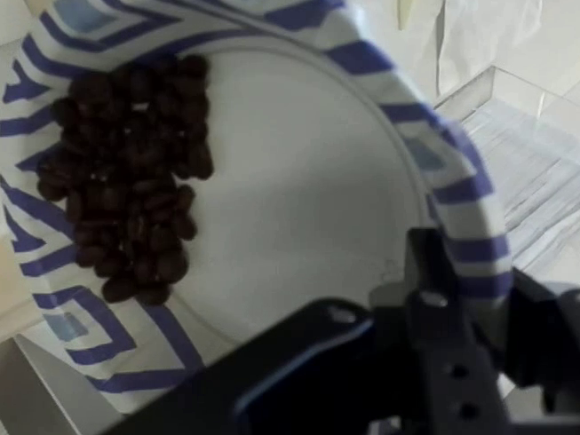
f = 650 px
Prompt: Under 3 inches from the camera, the surface at (29,182)? Write 1 for yes and 0 for no.
Response: 0

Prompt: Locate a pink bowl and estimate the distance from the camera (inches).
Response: There isn't a pink bowl in this view.

Prompt: Does the bowl at (301,168) fall at a range of less than 18 inches from the camera? Write 1 for yes and 0 for no.
Response: 1

